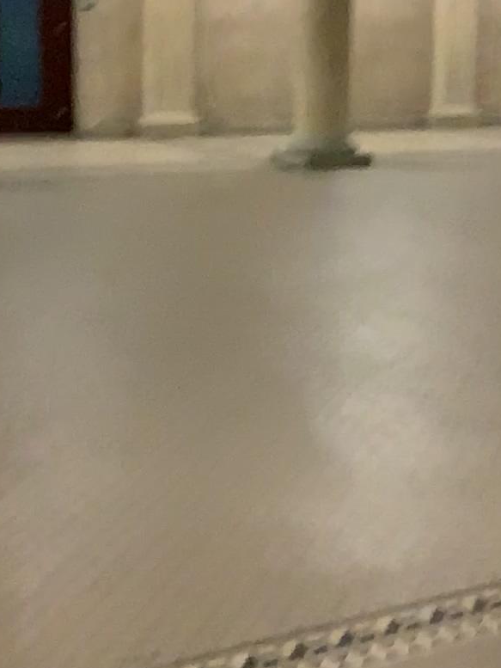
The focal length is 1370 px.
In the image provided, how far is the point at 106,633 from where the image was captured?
3167 millimetres

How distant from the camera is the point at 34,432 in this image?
4.49 metres

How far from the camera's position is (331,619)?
10.6ft

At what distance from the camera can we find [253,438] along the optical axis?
4.47m

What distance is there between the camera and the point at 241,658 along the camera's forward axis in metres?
3.04

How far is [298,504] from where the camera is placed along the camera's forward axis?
12.9 ft

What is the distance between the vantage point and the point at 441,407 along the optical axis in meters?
4.78
